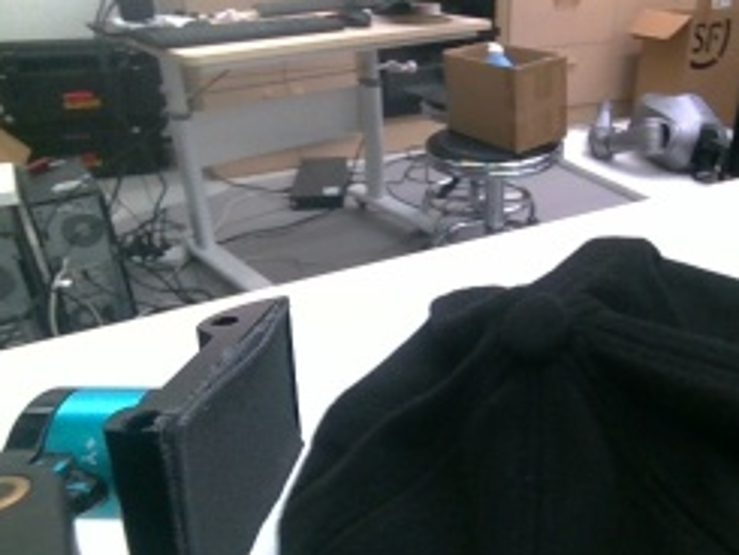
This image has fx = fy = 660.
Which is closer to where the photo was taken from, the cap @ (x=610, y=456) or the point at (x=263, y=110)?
The cap @ (x=610, y=456)
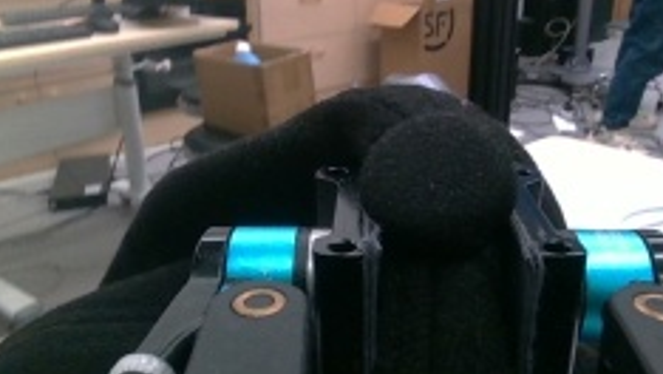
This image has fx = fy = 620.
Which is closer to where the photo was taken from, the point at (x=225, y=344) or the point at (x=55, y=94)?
The point at (x=225, y=344)
